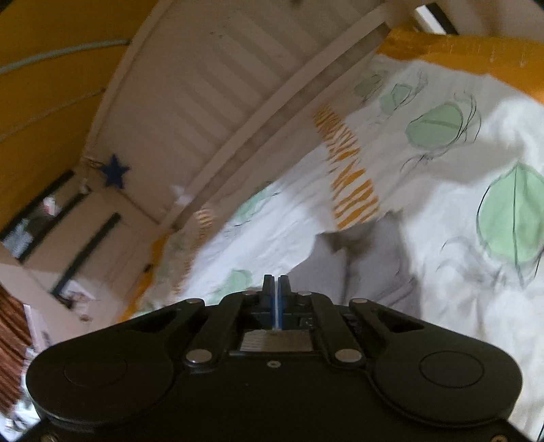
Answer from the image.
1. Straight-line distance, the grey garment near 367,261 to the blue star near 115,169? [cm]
160.4 centimetres
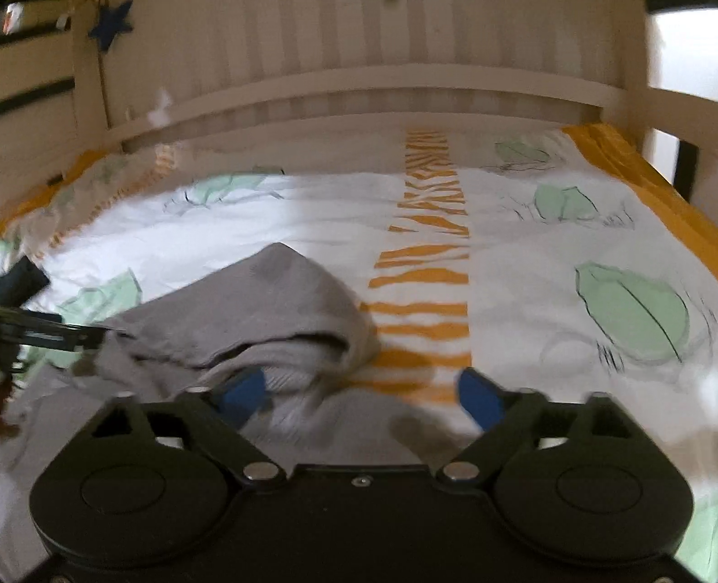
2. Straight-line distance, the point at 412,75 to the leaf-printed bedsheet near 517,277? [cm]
70.2 centimetres
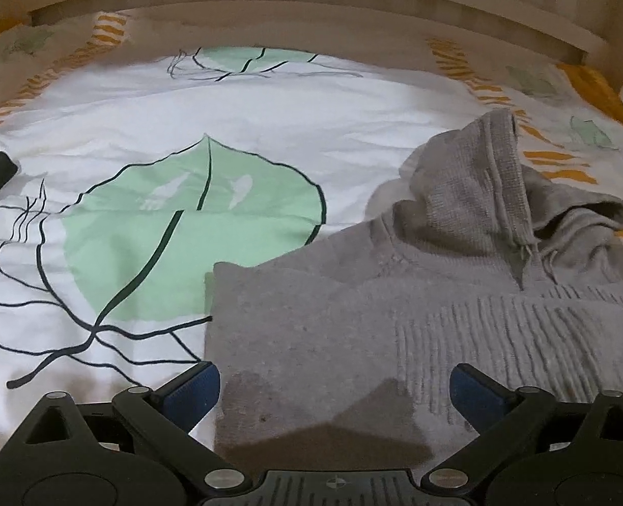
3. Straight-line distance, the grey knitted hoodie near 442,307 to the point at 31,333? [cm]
24.4 centimetres
